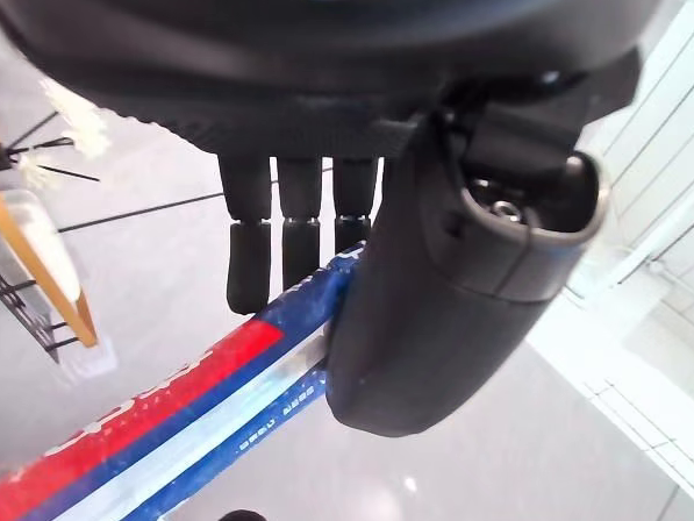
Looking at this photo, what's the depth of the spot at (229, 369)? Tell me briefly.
About 9.1 centimetres from the camera.
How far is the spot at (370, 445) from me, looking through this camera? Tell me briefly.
Depth: 89.7 centimetres.
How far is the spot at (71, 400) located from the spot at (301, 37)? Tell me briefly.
Close to 82.5 centimetres.
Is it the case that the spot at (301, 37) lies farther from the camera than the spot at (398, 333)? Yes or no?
No.
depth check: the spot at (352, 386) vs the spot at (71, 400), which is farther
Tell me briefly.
The spot at (71, 400) is further away.
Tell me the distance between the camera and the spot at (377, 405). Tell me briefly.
Its depth is about 8.1 centimetres.
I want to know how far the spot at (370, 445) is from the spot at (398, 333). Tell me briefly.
Somewhere around 95.4 centimetres.
